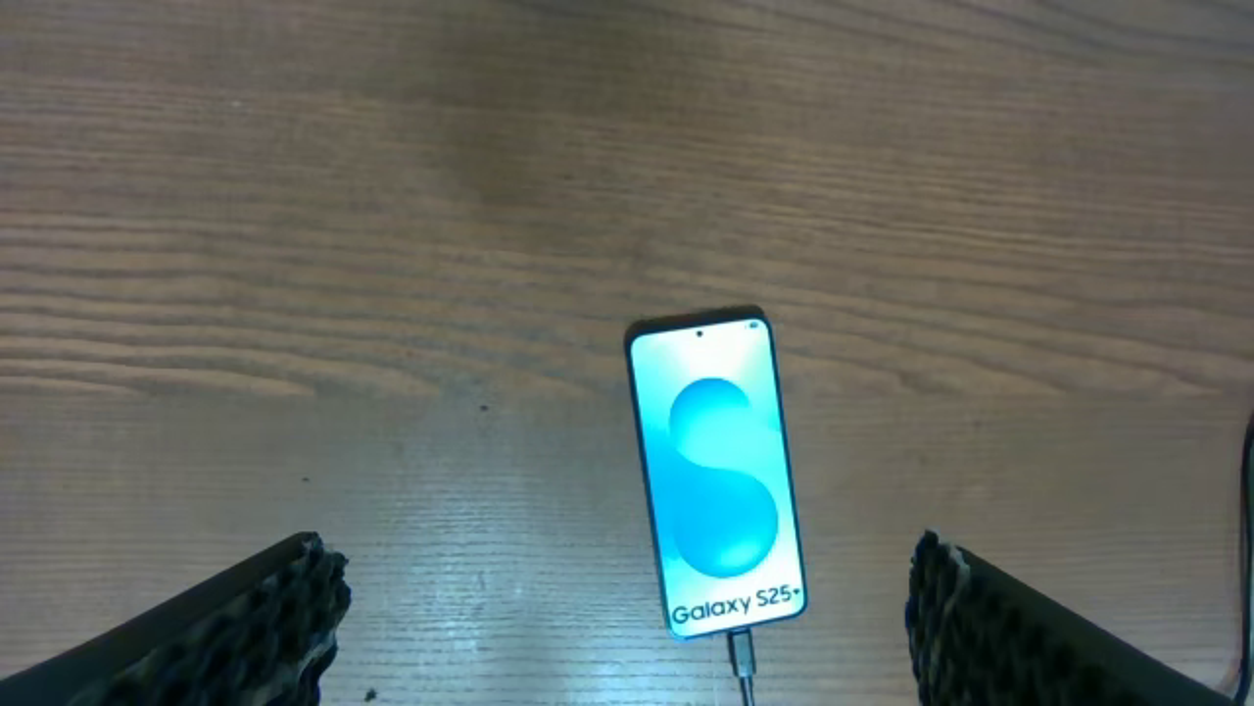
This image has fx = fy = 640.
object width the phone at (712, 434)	7.4cm
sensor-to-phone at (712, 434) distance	31.9cm
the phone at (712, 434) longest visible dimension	15.9cm
